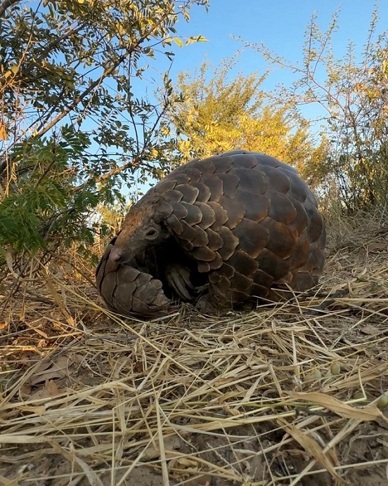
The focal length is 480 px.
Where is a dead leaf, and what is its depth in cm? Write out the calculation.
Location: (310, 447)
Opposite edges: (280, 419), (343, 480)
Span in pixels = √((343 − 280)² + (480 − 419)²) = 88 px
True span ≈ 9.0 cm
Distance from the camera = focal length × true span / span in pixels = 480 × 9.0 / 88 = 49.1 cm
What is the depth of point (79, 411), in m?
0.57
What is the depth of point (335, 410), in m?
0.52
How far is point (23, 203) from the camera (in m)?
0.74
